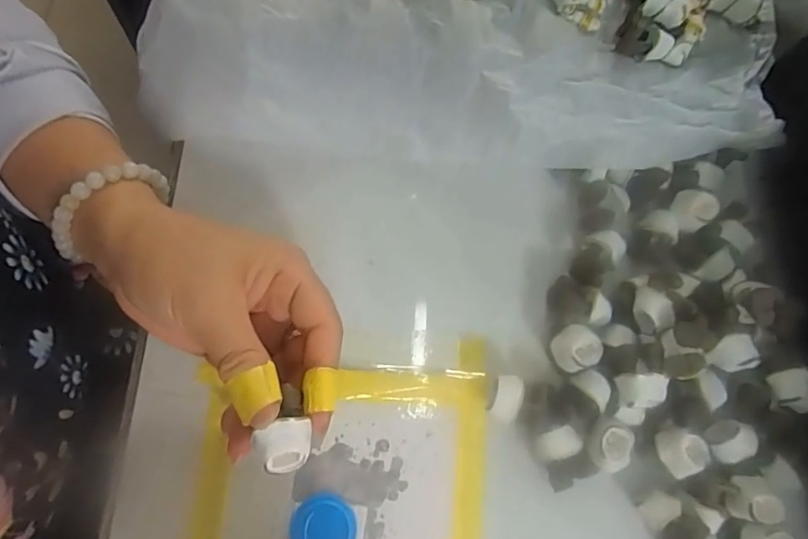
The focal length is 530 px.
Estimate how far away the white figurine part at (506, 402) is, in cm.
25.7
